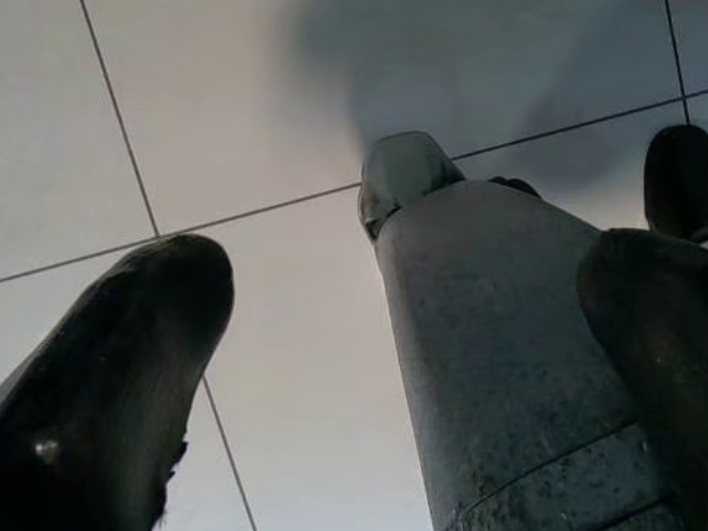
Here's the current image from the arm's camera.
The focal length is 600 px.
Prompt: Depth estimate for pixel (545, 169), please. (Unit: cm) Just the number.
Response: 58.4

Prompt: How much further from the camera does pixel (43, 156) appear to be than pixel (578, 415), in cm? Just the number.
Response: 48.3

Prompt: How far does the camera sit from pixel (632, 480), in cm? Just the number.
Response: 9.1

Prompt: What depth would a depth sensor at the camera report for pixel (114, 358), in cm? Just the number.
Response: 6.7

